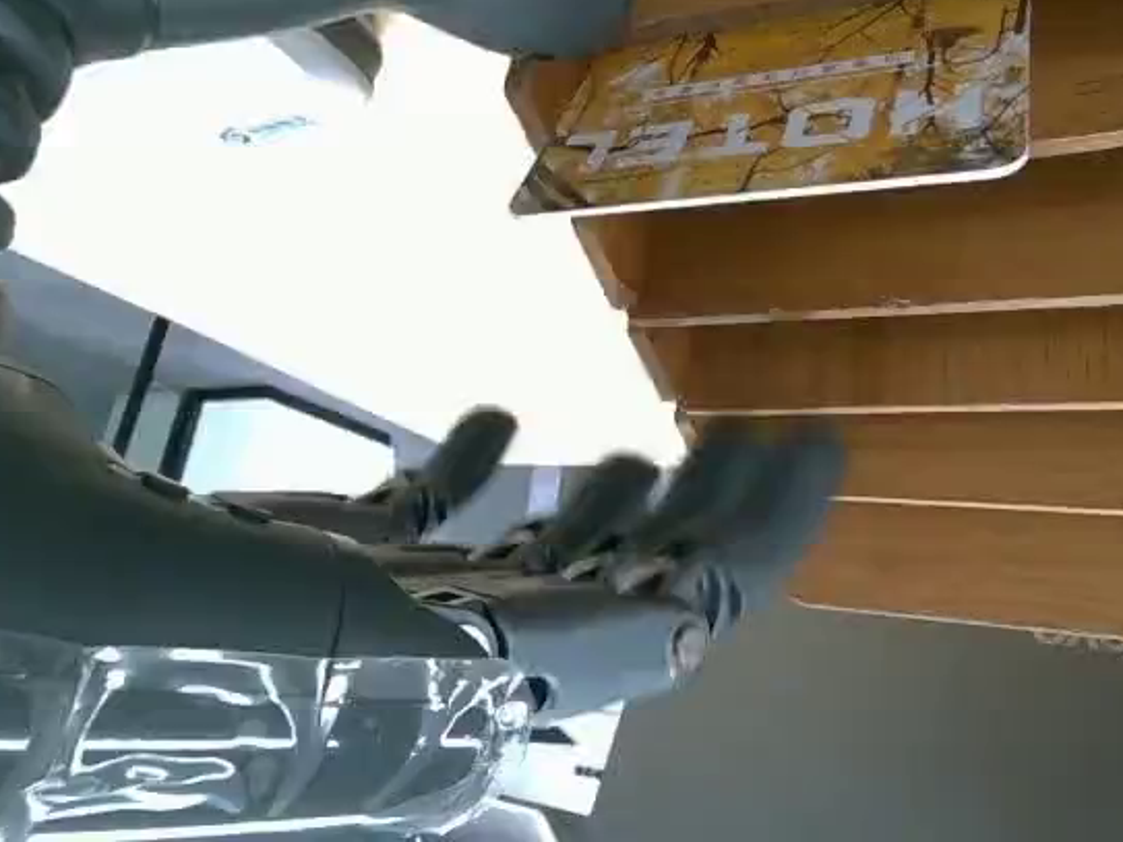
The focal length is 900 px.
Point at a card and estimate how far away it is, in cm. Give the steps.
Location: (799, 92)
Opposite edges: (557, 119), (1029, 76)
Span in the image = √((1029 - 557)² + (119 - 76)²) = 474 px
Physical span ≈ 5.5 cm
Distance = focal length × physical span / span in the image = 900 × 5.5 / 474 = 10.4 cm
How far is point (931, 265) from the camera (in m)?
0.14
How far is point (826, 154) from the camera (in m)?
0.09
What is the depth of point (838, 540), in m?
0.21
